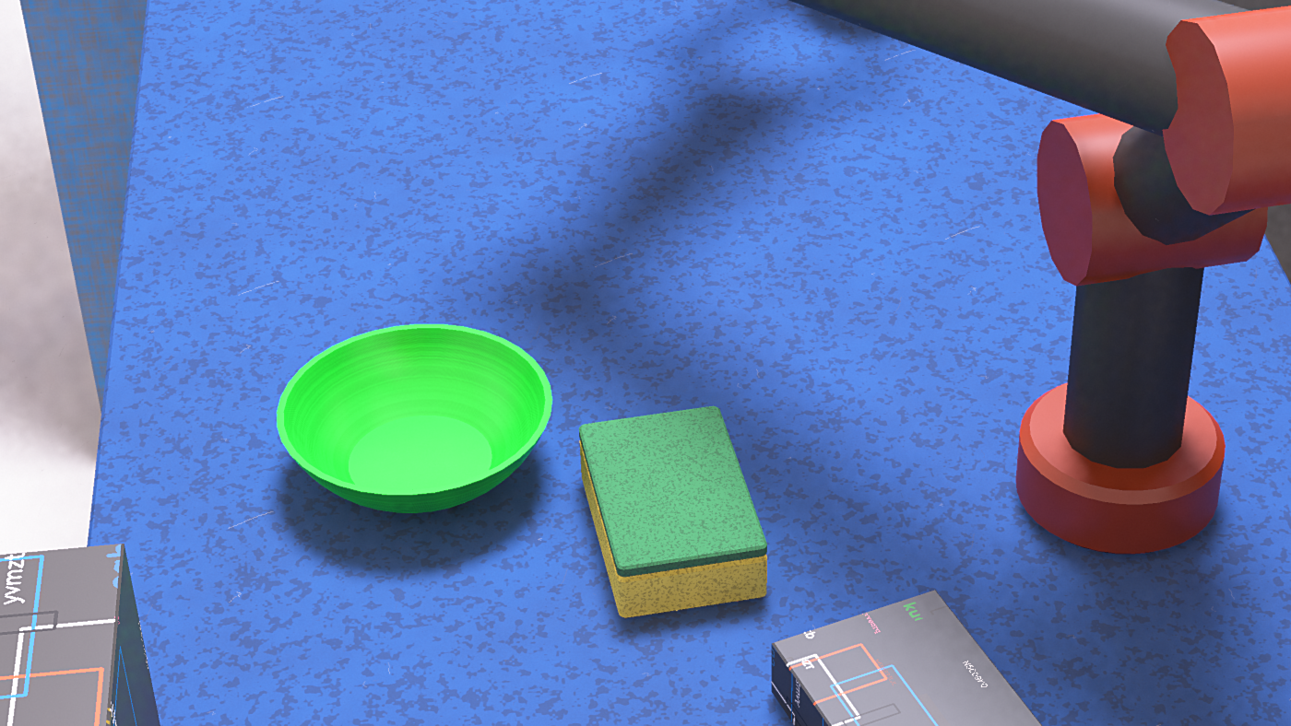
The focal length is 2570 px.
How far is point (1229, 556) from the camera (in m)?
1.08
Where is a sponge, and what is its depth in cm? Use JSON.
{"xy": [672, 511], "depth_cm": 106.3}
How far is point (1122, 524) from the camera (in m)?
1.06
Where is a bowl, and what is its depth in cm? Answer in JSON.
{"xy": [415, 415], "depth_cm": 115.9}
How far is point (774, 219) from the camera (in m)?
1.28
